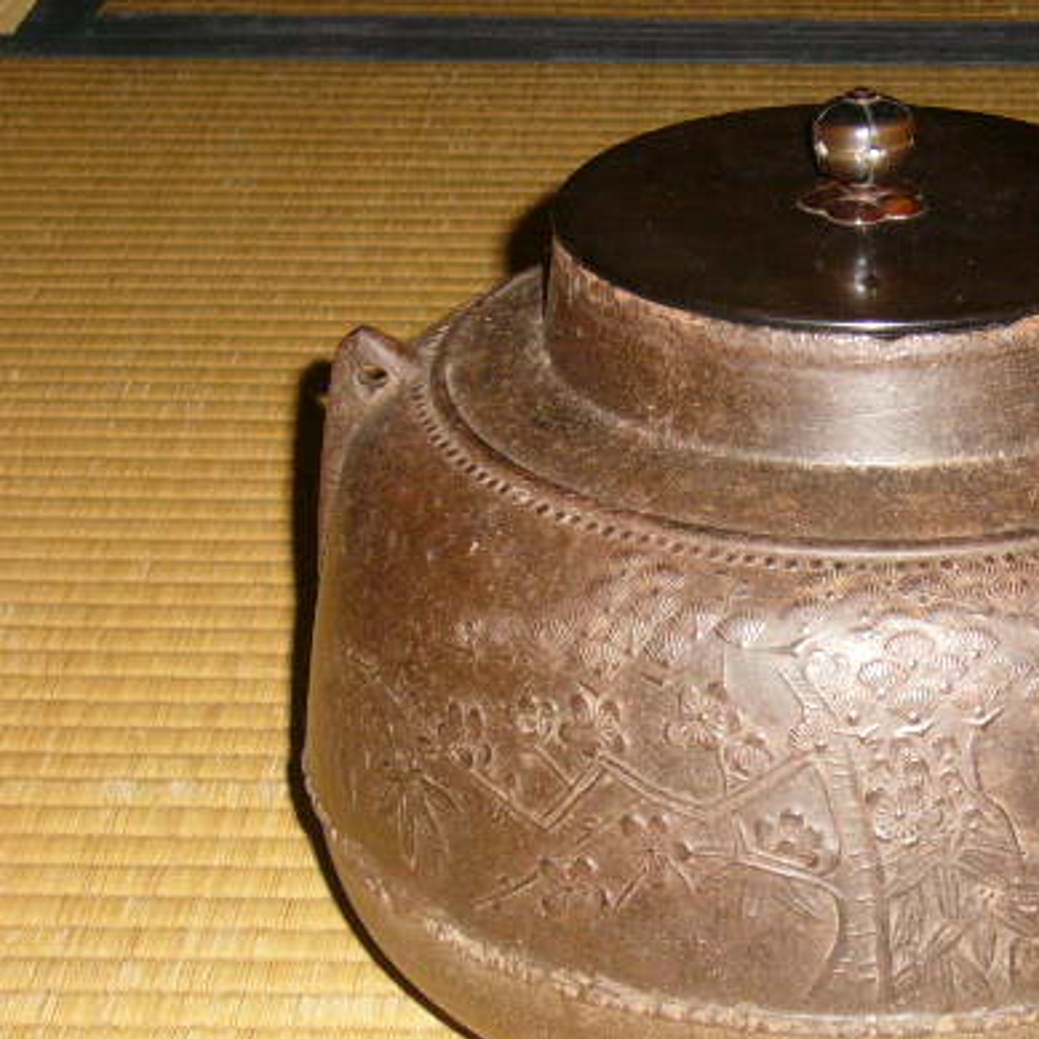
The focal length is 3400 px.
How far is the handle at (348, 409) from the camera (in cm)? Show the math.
Edges: (420, 356), (317, 551)
Physical size ≈ 5.1 cm
Apparent size = sqrt((420 - 317)^2 + (551 - 356)^2) = 221 px
Depth = focal length * physical size / apparent size = 3400 * 5.1 / 221 = 78.5 cm
